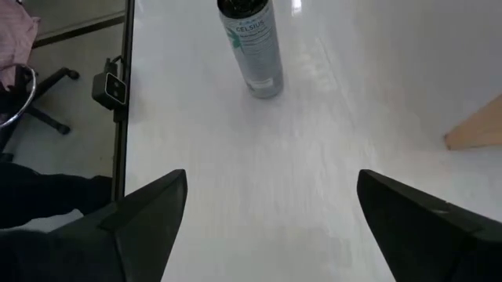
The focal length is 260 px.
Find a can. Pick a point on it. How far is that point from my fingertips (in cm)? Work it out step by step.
Where the fingertips would meet: pixel (275, 184), depth: about 10.9 cm
Can: pixel (246, 15), depth: about 25.0 cm
Ahead = object depth - fingertip depth = 25.0 - 10.9 = 14.1 cm
Right of the fingertips: about -1.4 cm
Down from the fingertips: about -14.2 cm
Total distance = sqrt(ahead^2 + right^2 + down^2) = sqrt(14.1^2 + (-1.4)^2 + (-14.2)^2) = 20.1 cm
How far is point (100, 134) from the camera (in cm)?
153.2
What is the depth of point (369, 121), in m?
0.346
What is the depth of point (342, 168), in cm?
33.2
